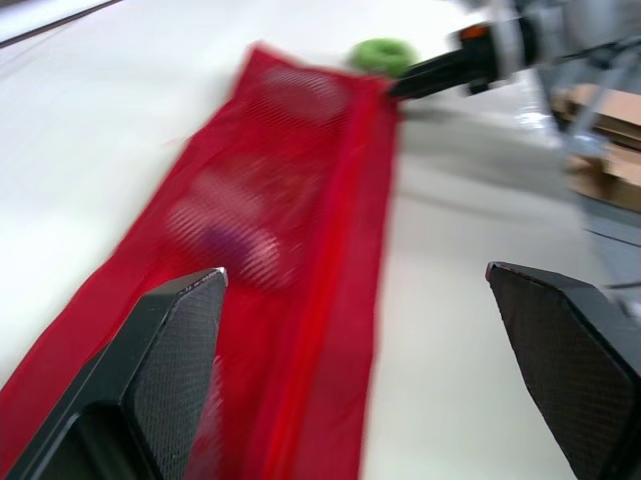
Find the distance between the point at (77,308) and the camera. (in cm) I'd say 20.9 centimetres.
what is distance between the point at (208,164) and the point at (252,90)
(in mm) It comes to 110 millimetres.
